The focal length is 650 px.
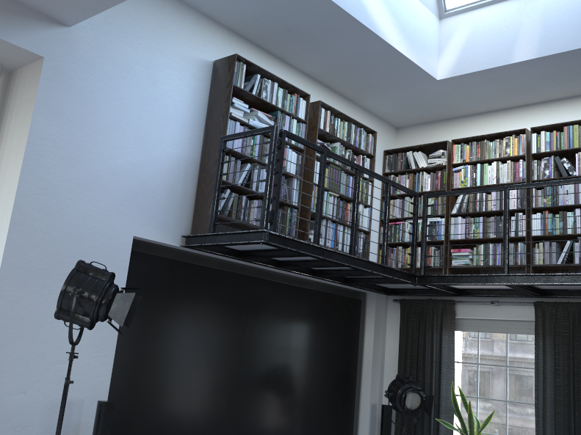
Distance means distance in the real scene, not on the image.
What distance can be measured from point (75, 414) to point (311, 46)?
12.4 feet

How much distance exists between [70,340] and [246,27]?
131 inches

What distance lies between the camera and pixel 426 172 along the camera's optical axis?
748cm

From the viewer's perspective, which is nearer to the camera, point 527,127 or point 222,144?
point 222,144

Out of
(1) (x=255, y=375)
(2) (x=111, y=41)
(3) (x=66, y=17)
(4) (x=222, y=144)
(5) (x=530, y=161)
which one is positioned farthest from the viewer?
(5) (x=530, y=161)

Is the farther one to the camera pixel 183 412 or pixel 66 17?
pixel 183 412

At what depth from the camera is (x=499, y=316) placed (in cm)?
679

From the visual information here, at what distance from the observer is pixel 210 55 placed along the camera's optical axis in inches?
228

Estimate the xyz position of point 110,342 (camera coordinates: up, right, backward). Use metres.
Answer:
(-0.92, -1.33, -4.87)

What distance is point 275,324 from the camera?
6.40 metres

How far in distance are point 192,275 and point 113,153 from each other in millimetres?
1300

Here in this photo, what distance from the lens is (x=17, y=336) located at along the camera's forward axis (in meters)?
4.35

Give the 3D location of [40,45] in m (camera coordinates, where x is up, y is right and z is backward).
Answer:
(1.22, -1.77, -4.58)

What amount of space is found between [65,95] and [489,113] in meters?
4.73

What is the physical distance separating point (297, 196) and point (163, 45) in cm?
184

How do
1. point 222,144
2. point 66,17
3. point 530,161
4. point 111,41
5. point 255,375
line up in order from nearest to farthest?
point 66,17
point 111,41
point 222,144
point 255,375
point 530,161

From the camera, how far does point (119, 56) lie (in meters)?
5.07

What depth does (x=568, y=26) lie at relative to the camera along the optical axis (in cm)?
584

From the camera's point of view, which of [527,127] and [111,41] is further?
[527,127]

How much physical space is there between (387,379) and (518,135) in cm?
309

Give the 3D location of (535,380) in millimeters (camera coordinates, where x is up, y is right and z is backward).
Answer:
(-1572, 2371, -6358)

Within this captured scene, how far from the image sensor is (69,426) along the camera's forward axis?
181 inches

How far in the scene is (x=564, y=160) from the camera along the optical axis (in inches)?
252
